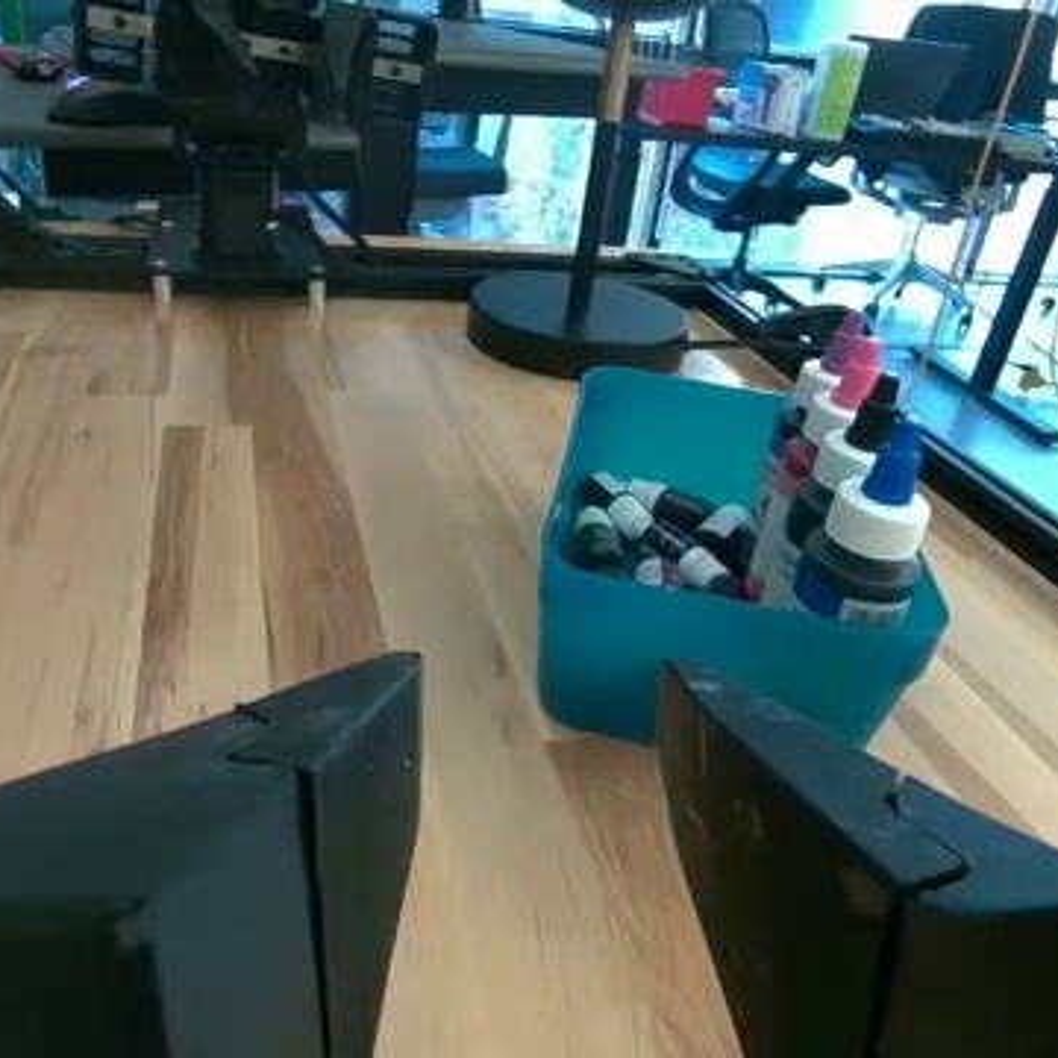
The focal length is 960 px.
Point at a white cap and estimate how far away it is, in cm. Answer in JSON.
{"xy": [871, 527], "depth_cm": 27.8}
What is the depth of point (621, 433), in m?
0.452
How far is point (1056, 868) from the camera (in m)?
0.061
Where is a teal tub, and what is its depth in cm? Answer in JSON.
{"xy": [674, 430], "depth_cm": 45.0}
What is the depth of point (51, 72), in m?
1.012
